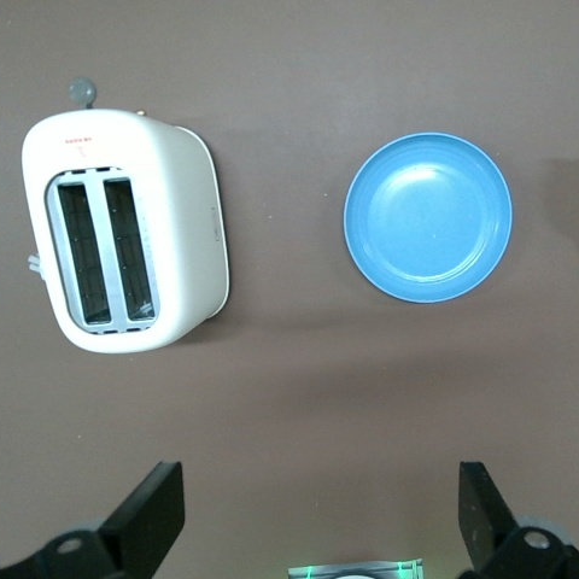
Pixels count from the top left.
Reading the photo right to left like a line of Arabic text, do you come to the toaster at (x=122, y=187) after or before the photo's centre? Return JSON. Answer: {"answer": "after"}
Pulling the toaster at (x=122, y=187) toward the side edge of the photo it's closest to: right or left? Return JSON. Answer: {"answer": "left"}
If a hand at the photo's centre reaches for the blue plate at (x=427, y=214), does it go right or left? Return JSON. Answer: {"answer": "right"}
